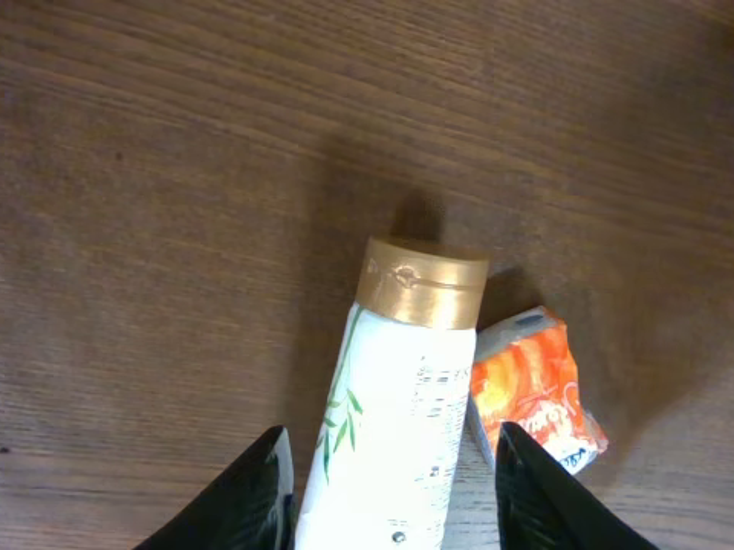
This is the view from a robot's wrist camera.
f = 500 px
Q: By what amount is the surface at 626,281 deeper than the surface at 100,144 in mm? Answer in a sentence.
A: The surface at 626,281 is farther by 40 millimeters.
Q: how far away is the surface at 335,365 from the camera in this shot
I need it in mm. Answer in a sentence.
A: I'd say 221 millimeters.
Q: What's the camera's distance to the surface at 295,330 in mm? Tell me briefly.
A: Close to 216 millimeters.
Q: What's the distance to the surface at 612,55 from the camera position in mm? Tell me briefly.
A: About 212 millimeters from the camera.
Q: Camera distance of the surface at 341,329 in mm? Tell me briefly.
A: 219 millimeters.
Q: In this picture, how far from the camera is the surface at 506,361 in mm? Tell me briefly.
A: Around 204 millimeters.
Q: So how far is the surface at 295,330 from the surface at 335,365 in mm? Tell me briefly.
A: Approximately 24 millimeters.
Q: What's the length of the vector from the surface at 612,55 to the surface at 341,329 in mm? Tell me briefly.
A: Approximately 170 millimeters.
